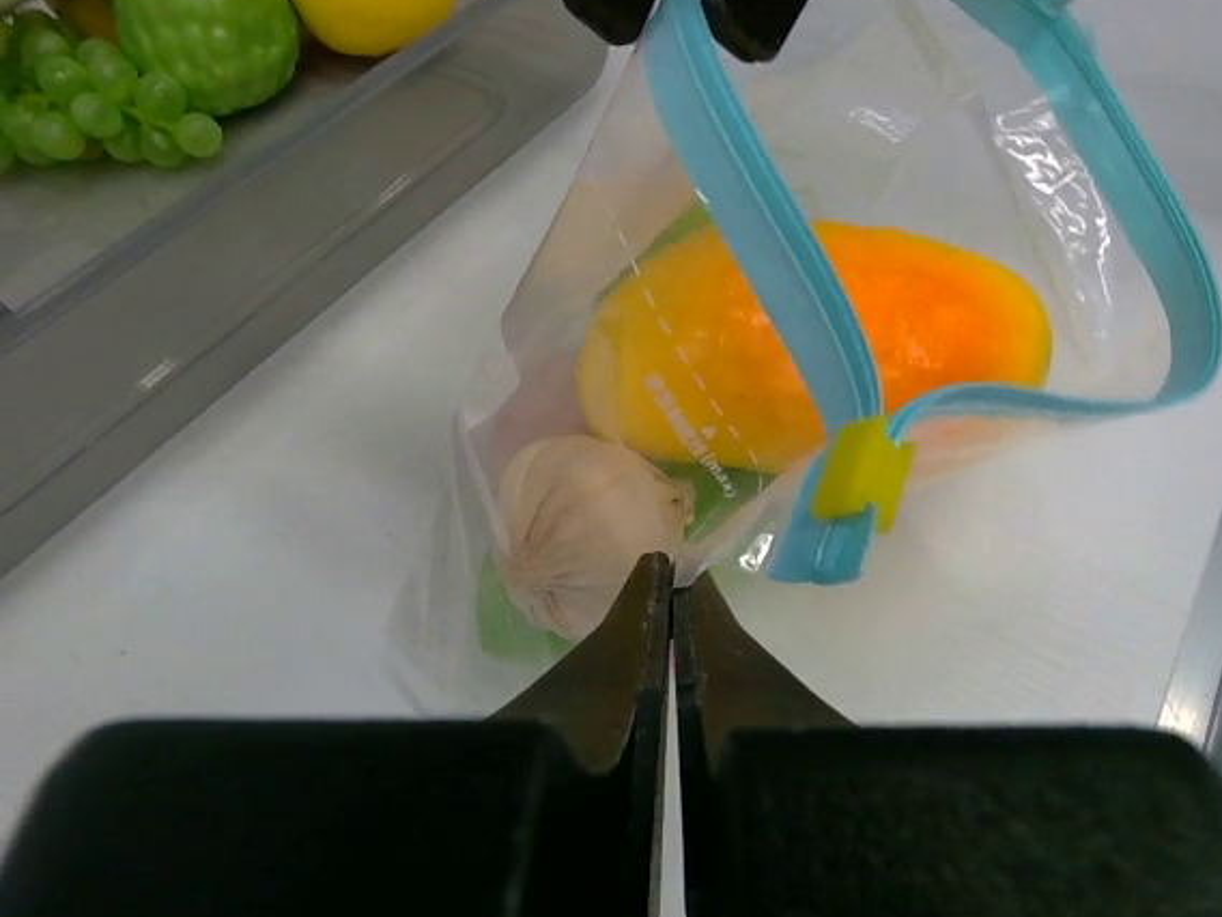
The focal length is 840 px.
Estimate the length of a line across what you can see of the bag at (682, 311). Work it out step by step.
Real size: about 21.1 cm
Opposite edges: (451, 436), (1109, 82)
Size in pixels = sqrt((1109 - 451)^2 + (436 - 82)^2) = 747 px
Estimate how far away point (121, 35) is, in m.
0.361
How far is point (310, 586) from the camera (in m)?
0.263
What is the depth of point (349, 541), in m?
0.272
